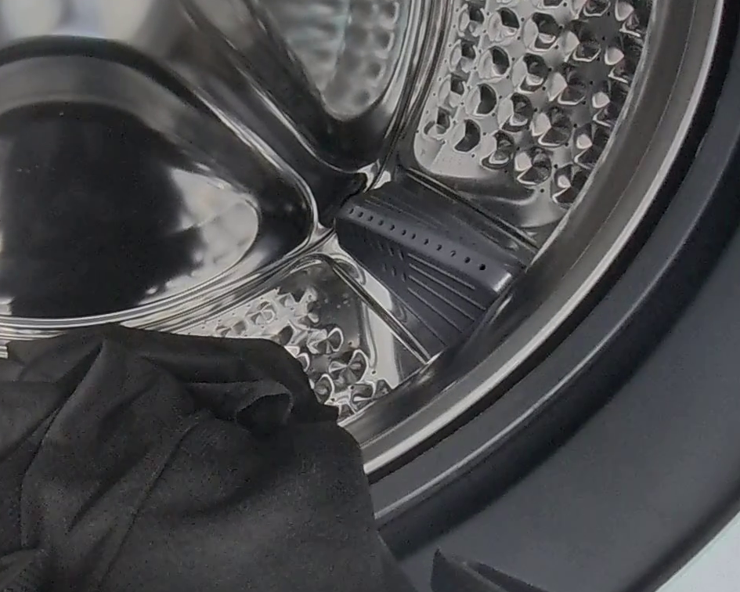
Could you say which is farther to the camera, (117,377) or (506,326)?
(506,326)

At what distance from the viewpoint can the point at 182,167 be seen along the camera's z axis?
0.815 ft

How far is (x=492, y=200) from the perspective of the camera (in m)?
0.280

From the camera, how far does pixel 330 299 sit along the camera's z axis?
12.38 inches

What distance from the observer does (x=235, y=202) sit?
29.3cm

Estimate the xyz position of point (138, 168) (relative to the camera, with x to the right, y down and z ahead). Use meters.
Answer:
(-0.142, -0.087, 0.230)

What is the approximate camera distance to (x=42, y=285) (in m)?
0.236

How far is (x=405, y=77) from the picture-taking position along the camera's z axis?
0.320 m

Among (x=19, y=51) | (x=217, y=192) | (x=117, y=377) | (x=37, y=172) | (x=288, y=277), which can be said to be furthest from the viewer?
(x=288, y=277)

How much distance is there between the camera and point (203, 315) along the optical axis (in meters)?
0.316

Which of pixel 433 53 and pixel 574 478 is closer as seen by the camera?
pixel 574 478

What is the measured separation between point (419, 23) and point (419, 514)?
1.072 ft

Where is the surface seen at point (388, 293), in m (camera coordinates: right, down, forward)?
(0.013, -0.002, 0.295)

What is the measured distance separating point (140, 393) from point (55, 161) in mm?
185

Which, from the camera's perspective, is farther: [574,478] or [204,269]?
[204,269]

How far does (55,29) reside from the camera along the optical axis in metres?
0.147

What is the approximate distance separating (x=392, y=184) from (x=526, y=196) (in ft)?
0.367

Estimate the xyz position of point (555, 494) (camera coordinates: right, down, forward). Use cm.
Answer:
(5.7, 5.4, 11.0)

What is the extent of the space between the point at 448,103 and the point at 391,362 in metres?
0.194

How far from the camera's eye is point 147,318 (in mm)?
301

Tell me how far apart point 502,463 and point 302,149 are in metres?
0.256

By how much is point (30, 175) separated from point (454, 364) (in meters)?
0.254

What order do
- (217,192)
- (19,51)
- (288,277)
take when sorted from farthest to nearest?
(288,277), (217,192), (19,51)
